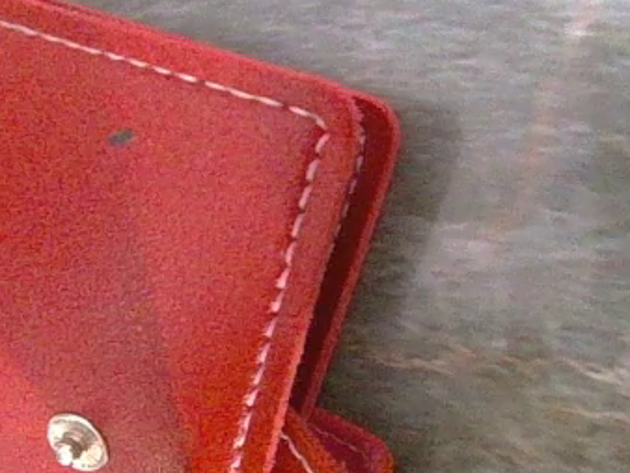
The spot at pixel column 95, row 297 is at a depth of 8.8 cm.
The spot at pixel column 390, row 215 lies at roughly 9.1 cm from the camera.
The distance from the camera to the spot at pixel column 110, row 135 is 8.3 cm.
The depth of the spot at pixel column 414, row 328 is 9.1 cm.
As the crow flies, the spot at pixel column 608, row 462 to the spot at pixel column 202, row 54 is 6.4 cm.
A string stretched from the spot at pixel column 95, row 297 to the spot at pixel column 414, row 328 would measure 3.9 cm.
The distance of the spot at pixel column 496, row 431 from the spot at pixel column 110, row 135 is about 5.8 cm.
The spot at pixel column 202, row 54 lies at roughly 7.8 cm from the camera.
